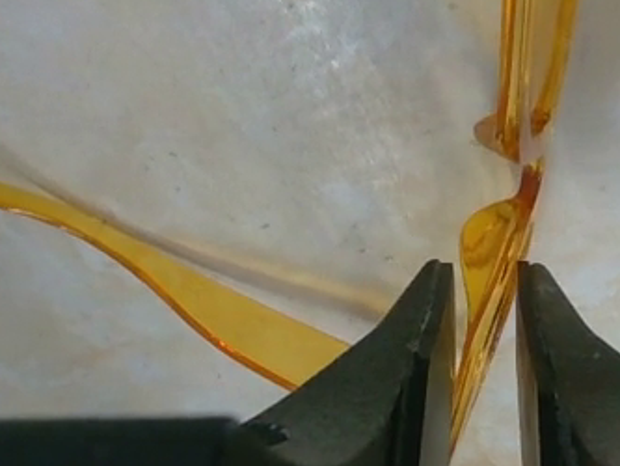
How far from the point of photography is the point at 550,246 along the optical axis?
17.2 cm

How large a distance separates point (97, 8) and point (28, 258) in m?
0.076

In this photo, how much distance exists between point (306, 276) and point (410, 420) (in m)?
0.118

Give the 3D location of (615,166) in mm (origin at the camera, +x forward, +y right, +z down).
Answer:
(156, 62, -13)

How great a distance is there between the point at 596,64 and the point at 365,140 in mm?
50

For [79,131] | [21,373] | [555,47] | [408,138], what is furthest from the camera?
[21,373]

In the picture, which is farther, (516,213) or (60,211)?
(60,211)

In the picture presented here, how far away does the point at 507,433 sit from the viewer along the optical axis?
0.215 meters

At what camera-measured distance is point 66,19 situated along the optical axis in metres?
0.169

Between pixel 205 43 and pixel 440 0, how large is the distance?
0.158ft

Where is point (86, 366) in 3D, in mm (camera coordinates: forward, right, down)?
(238, -58, 36)

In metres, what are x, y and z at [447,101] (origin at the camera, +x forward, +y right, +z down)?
(0.157, 0.027, -0.026)

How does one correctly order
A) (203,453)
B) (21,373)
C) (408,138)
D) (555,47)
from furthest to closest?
(21,373) → (408,138) → (555,47) → (203,453)

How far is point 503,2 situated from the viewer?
14.1 centimetres

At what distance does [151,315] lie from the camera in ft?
0.720

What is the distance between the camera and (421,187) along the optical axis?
0.171 metres

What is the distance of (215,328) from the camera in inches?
8.53

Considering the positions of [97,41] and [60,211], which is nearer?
[97,41]

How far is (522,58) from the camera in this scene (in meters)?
0.147

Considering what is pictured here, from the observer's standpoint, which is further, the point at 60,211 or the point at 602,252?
the point at 60,211

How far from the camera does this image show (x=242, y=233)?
19.3 centimetres

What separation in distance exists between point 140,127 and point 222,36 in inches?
1.22
